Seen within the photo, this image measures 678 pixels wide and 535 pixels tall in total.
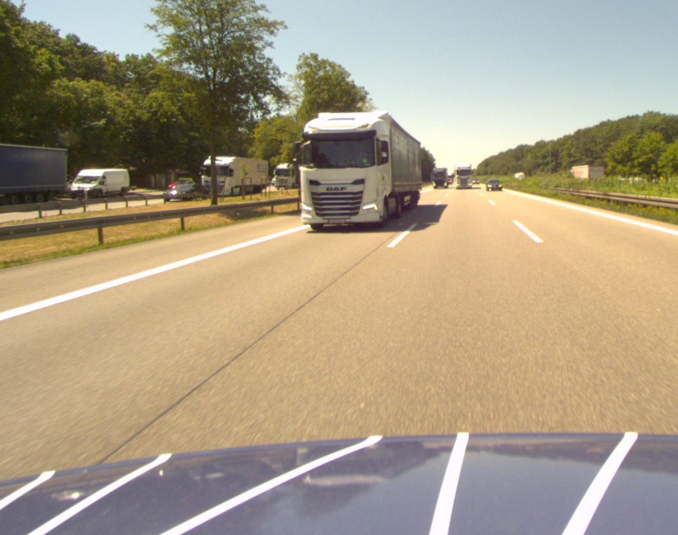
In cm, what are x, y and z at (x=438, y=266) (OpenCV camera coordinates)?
(192, -1, 936)

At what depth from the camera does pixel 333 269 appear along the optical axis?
989cm

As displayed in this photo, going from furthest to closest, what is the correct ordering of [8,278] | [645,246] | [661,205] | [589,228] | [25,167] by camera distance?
[25,167]
[661,205]
[589,228]
[8,278]
[645,246]

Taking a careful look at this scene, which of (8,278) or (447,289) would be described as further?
(8,278)

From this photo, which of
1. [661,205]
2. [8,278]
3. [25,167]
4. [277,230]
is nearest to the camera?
[8,278]

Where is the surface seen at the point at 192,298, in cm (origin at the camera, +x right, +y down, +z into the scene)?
(-199, 40, 822)

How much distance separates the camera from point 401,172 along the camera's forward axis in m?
20.5

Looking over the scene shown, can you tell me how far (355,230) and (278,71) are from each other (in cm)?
1608

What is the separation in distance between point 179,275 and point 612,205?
1754 cm

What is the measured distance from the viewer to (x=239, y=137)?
95.7 ft

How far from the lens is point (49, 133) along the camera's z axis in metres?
54.4

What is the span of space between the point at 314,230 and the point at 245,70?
632 inches

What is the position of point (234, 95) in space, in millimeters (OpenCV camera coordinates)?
(-5467, -9496, 28396)

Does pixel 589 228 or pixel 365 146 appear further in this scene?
pixel 365 146

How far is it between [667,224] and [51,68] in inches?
1779

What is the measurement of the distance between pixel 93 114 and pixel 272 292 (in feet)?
178

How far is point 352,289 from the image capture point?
797 centimetres

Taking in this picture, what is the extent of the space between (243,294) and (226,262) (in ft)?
11.2

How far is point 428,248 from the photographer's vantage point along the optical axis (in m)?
11.8

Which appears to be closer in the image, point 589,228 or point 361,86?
point 589,228

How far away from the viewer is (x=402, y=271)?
918cm

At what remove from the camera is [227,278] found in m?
9.79

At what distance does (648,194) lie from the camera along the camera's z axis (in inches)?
641
